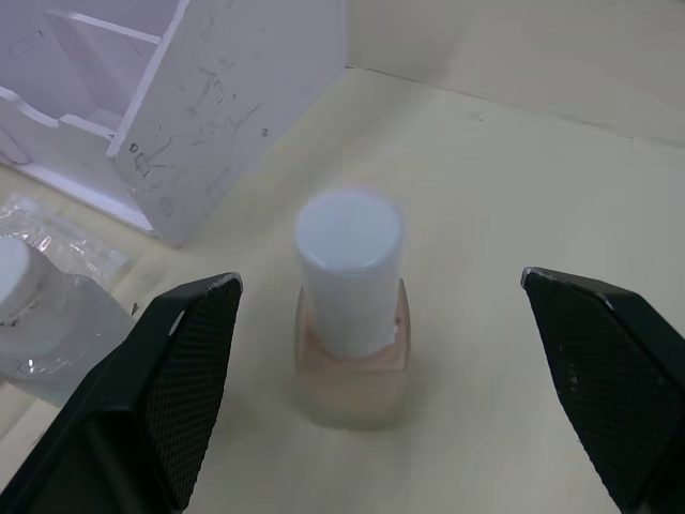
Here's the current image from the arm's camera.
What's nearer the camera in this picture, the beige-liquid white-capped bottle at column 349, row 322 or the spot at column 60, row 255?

beige-liquid white-capped bottle at column 349, row 322

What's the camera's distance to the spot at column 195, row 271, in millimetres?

210

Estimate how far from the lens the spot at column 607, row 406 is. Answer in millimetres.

71

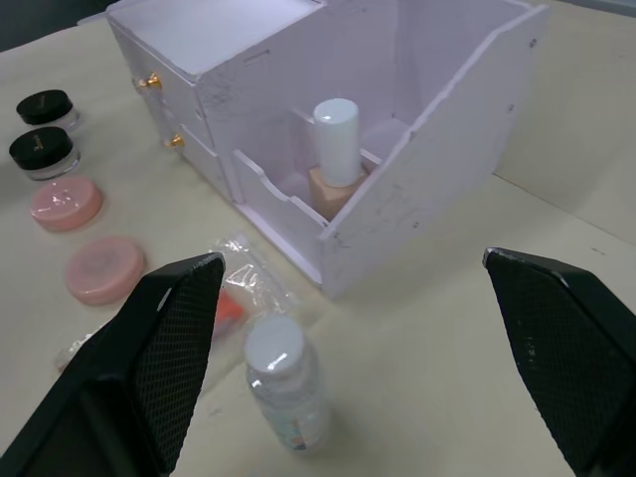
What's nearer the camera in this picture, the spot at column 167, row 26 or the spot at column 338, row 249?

spot at column 338, row 249

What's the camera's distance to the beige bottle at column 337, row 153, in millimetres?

208

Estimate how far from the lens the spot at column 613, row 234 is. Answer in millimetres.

283

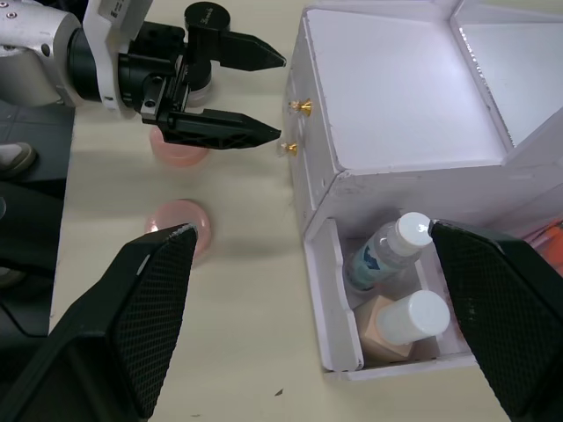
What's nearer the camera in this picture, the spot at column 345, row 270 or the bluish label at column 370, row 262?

bluish label at column 370, row 262

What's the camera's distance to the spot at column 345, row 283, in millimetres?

281

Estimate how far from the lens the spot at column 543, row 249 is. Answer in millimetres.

239

